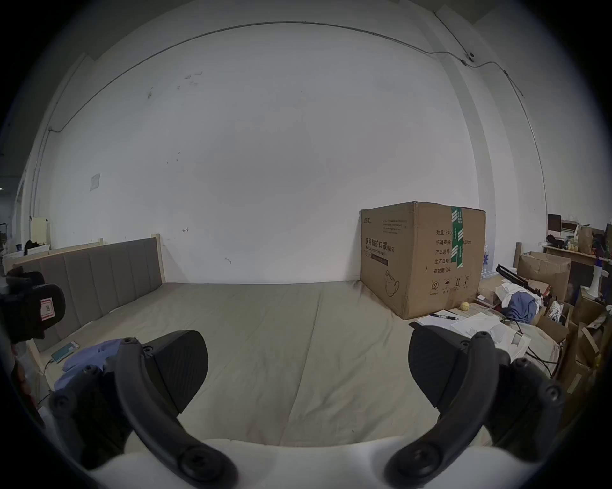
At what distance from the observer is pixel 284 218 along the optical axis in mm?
1167

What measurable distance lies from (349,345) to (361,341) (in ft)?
0.18

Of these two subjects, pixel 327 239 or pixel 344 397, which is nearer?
pixel 344 397

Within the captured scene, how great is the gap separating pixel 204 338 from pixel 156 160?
1.41 meters

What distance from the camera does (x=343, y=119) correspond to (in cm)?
109.8

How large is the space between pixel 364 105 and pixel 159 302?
6.317 feet

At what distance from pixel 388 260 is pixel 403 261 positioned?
0.13 metres

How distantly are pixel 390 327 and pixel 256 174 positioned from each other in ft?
3.75

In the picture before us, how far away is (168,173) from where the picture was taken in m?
1.06

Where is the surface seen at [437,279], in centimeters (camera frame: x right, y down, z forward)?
(56.8, 15.1, 64.3)

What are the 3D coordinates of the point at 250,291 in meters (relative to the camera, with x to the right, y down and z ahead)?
(-0.336, 0.279, 1.041)

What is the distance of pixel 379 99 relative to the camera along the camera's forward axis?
42.49 inches

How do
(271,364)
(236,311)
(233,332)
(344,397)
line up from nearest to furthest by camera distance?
(344,397) < (271,364) < (233,332) < (236,311)

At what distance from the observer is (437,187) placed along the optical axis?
1.19 meters

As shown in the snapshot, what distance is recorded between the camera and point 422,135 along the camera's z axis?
1.13 metres

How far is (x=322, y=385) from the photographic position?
366mm

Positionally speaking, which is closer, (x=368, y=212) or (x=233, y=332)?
(x=233, y=332)

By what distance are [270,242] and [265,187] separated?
36.5 centimetres

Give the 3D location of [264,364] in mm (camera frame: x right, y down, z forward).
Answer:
(-118, 345, 439)

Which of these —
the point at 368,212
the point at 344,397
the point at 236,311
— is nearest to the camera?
the point at 344,397

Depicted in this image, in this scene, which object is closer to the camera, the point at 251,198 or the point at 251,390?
the point at 251,390

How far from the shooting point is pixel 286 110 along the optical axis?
1.07 metres

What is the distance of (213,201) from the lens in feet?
3.67
